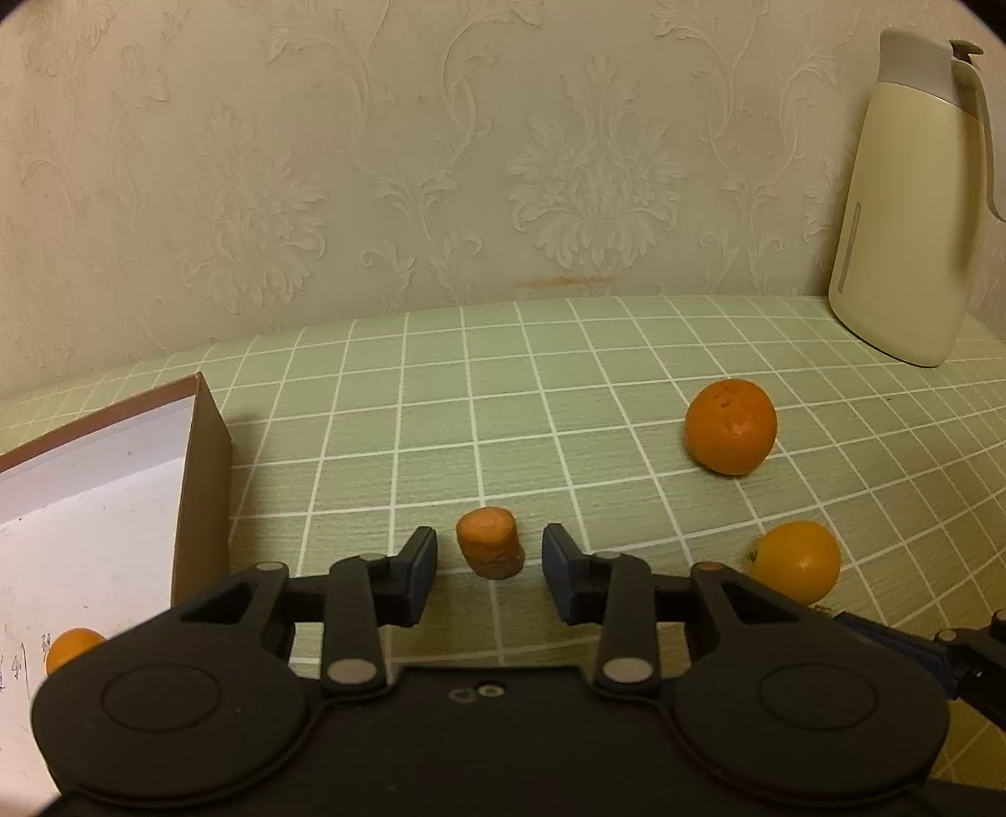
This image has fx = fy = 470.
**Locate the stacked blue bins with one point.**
This photo doesn't show any stacked blue bins.

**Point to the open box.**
(208, 453)

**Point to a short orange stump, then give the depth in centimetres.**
(489, 550), 15.1 centimetres

